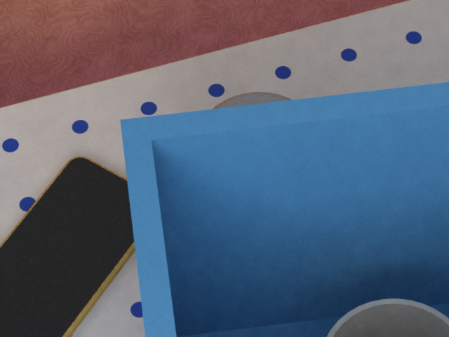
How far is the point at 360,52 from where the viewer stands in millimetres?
1036

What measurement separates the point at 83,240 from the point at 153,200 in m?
0.240

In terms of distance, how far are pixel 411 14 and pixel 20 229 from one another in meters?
0.310

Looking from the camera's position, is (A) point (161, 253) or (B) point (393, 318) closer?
(A) point (161, 253)

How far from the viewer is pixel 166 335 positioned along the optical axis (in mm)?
681

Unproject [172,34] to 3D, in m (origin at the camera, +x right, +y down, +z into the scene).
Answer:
(-0.042, -0.108, 1.232)

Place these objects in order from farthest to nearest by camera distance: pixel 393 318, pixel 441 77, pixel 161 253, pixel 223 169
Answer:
pixel 441 77 → pixel 393 318 → pixel 223 169 → pixel 161 253

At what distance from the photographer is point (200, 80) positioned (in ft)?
3.361

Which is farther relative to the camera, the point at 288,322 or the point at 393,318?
the point at 288,322

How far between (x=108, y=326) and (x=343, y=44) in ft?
0.854

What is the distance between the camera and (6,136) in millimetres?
1002

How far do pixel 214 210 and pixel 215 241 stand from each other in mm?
33

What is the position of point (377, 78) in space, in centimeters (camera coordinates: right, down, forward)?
(10.2, -6.0, 102.4)

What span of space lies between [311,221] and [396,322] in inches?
2.87

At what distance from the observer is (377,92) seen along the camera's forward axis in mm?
750

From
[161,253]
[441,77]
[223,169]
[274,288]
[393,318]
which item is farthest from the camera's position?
[441,77]

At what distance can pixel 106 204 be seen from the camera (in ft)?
3.163

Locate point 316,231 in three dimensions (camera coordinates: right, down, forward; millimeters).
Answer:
(50, 34, 834)

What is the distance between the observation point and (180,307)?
88.9 centimetres

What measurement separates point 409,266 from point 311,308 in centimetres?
6.8

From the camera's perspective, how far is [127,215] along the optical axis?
960 millimetres

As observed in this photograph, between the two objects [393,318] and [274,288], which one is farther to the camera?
[274,288]

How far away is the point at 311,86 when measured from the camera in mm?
1021
